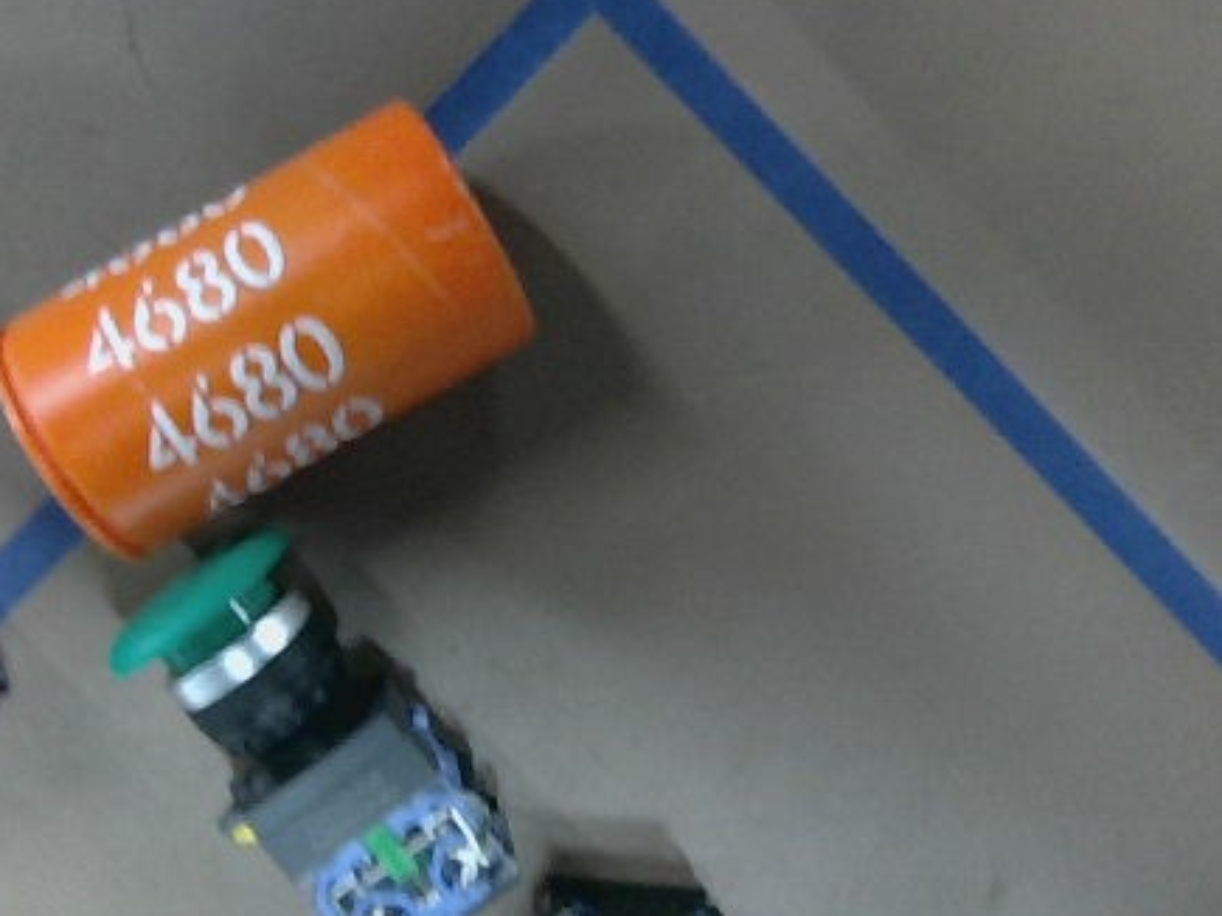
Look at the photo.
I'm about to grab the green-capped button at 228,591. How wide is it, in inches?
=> 0.5
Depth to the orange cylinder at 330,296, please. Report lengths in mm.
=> 201
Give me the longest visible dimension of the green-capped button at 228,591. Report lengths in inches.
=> 1.4
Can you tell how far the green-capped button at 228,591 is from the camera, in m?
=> 0.215
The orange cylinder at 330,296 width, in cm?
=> 4.4
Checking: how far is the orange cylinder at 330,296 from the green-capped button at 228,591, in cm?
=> 5.2
